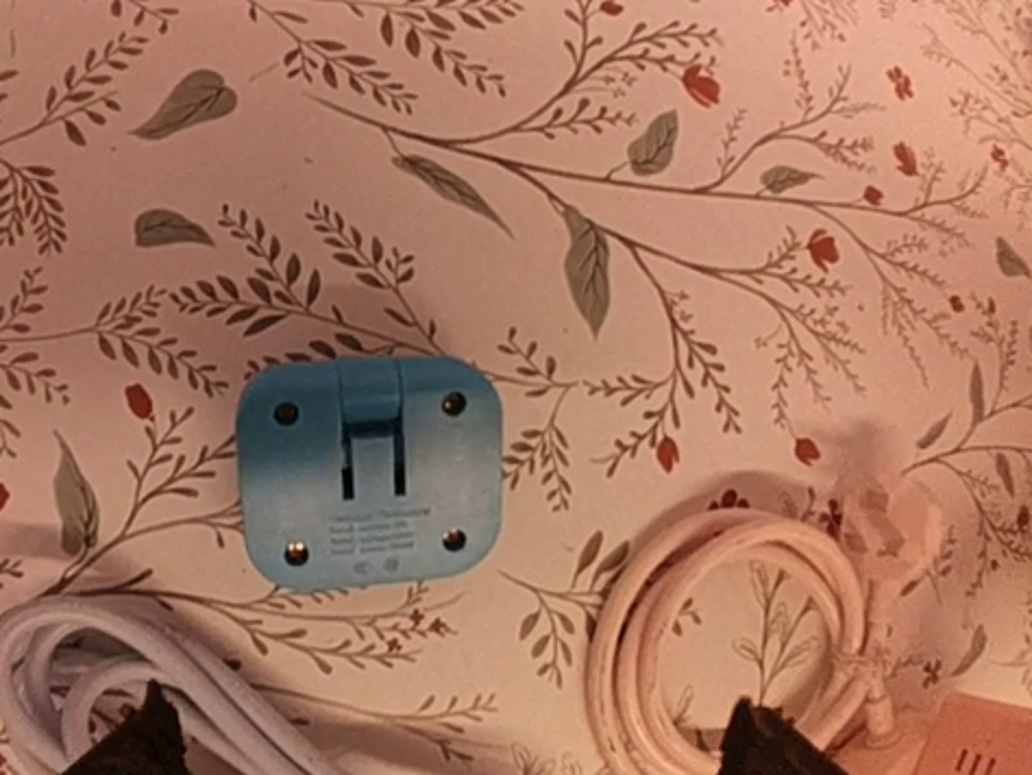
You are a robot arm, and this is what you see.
Operator: Test: the freed blue plug at (371, 469) width greater than 3 cm?
Robot: yes
Operator: Which is nearer in depth, the table cover at (741, 38) or the freed blue plug at (371, 469)?
Robot: the freed blue plug
